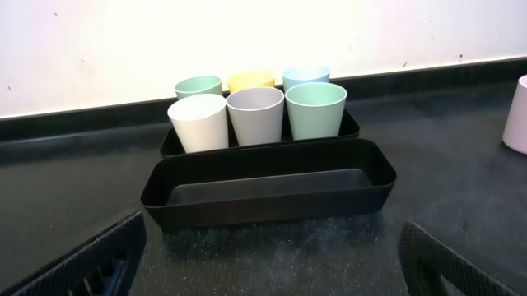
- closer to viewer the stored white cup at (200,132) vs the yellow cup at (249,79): the stored white cup
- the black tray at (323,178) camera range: 32.8 centimetres
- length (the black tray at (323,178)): 26.1 centimetres
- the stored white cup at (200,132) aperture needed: 6.3 centimetres
